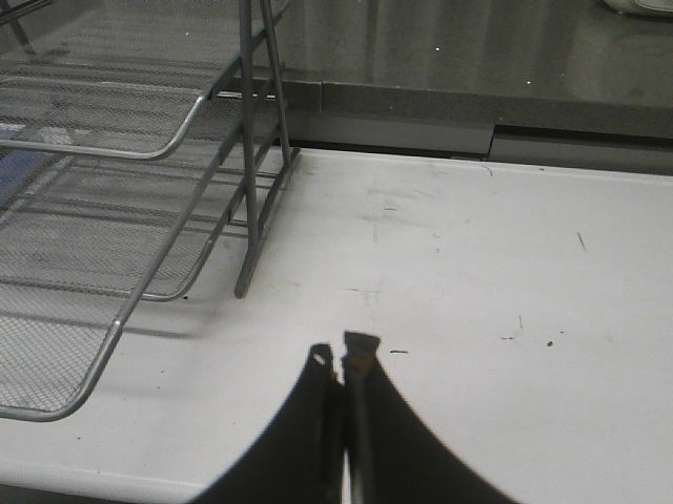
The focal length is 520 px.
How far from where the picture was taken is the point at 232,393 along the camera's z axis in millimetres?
398

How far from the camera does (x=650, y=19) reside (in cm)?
92.1

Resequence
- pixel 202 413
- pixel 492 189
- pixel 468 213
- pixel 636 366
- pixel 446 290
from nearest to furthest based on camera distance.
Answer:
pixel 202 413 → pixel 636 366 → pixel 446 290 → pixel 468 213 → pixel 492 189

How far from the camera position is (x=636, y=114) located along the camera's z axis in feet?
2.029

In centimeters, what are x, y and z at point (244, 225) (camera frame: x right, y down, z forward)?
(-9.3, -1.5, 54.1)

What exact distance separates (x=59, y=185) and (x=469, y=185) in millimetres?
492

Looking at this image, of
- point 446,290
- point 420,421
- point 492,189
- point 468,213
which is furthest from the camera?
point 492,189

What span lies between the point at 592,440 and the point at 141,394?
1.089 ft

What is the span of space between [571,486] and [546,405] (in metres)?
0.062

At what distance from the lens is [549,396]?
40.2 cm

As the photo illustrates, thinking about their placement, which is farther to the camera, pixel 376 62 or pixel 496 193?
pixel 376 62

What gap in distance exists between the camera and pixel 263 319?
46.0 centimetres

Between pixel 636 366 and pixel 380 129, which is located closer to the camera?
pixel 636 366

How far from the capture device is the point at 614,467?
0.356m

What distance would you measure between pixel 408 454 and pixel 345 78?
0.632 m

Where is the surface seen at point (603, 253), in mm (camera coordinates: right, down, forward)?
(282, 14, 546)

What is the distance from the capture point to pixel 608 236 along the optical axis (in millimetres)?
569

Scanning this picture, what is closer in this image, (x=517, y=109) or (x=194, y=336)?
(x=194, y=336)

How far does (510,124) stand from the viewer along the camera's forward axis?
25.57 inches

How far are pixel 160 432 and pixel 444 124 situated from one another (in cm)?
49.3

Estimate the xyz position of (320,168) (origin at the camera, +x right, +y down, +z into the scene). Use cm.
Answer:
(-1.7, -9.3, 67.5)

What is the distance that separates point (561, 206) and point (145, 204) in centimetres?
48.0

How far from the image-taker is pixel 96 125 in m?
0.400
